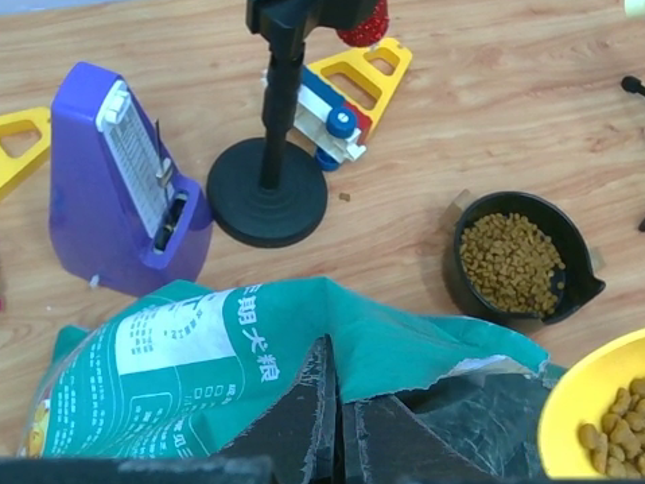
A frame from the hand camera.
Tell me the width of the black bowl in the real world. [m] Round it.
0.13 m
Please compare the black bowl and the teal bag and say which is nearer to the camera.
the teal bag
